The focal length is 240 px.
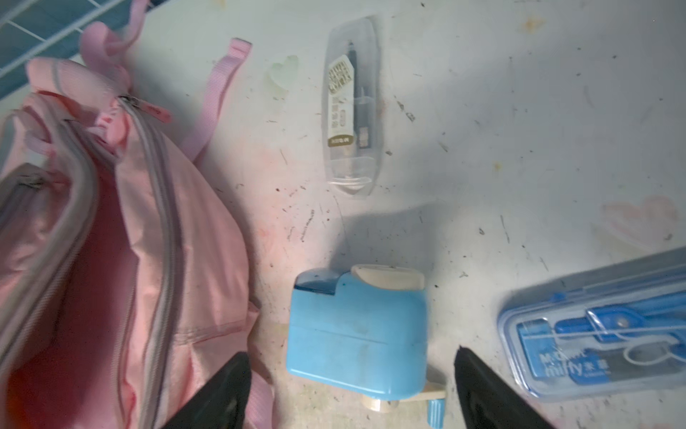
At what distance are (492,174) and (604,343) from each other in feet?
0.372

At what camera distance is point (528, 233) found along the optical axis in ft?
0.548

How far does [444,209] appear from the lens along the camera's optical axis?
18.4 centimetres

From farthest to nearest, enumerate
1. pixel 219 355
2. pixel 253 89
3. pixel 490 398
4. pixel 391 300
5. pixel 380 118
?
pixel 253 89
pixel 380 118
pixel 219 355
pixel 391 300
pixel 490 398

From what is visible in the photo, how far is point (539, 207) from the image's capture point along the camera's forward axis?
0.167m

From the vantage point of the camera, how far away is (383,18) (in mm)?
216

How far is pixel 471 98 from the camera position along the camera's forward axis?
0.612 ft

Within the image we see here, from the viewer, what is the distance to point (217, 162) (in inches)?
10.04

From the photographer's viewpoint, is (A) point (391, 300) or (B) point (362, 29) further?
(B) point (362, 29)

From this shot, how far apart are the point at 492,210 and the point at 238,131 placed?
0.807 ft

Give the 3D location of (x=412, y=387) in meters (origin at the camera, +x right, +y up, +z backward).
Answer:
(0.035, -0.084, -0.134)

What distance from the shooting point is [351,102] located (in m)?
0.196

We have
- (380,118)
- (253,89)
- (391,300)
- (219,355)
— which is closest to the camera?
(391,300)

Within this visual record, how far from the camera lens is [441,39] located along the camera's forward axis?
19.8cm

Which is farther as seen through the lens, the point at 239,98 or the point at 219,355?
the point at 239,98

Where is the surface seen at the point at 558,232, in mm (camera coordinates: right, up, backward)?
(141, -5, -162)

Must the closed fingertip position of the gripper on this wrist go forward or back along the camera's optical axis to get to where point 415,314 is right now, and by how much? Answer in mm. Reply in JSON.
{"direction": "forward", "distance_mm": 43}

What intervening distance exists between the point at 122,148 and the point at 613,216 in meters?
0.365

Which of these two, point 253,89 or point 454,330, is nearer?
point 454,330

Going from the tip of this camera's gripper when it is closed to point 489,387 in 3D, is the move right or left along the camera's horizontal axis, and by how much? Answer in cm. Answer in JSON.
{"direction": "right", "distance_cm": 4.3}

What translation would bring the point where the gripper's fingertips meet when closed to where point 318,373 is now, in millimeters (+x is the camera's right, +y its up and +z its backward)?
(-16, -30, -45)

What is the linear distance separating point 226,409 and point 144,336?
13.3 centimetres

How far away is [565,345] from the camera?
14.4 cm

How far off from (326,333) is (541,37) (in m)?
0.246

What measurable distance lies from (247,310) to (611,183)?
0.913 ft

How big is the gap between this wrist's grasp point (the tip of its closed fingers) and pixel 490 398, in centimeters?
4.9

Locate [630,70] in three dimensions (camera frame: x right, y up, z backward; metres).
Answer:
(0.186, 0.096, -0.159)
